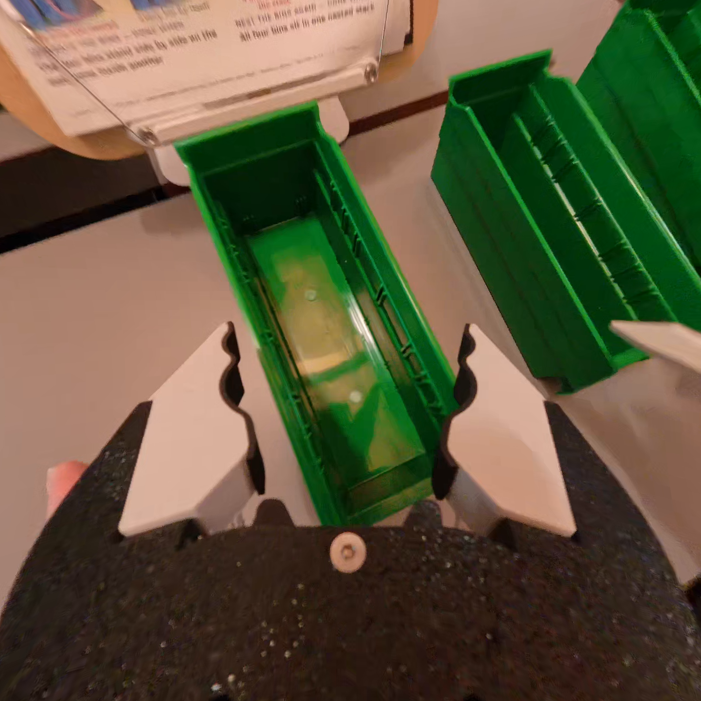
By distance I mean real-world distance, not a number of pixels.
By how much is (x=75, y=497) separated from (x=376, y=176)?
0.386m

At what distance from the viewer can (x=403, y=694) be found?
3.7 centimetres

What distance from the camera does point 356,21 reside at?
0.230 meters

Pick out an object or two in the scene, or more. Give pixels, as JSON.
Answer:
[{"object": "white stand", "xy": [256, 114]}]

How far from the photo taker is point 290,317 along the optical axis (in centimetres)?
29.1

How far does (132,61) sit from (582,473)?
1.101 feet

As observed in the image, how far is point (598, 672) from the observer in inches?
1.52

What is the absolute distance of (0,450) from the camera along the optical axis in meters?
0.271

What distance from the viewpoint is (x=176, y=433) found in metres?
0.076

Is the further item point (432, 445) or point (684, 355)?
point (432, 445)

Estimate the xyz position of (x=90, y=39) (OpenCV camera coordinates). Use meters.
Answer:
(-0.170, -0.203, 0.192)

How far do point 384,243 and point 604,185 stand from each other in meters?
0.230

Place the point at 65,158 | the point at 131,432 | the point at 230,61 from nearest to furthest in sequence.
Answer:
the point at 131,432 < the point at 230,61 < the point at 65,158

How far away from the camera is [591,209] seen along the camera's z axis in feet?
0.910

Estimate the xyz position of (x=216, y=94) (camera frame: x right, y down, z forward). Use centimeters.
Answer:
(-10.4, -19.9, 22.8)

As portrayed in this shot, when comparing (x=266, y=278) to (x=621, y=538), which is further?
(x=266, y=278)

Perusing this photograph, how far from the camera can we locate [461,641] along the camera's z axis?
0.134ft

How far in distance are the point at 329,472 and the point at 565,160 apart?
1.179 ft
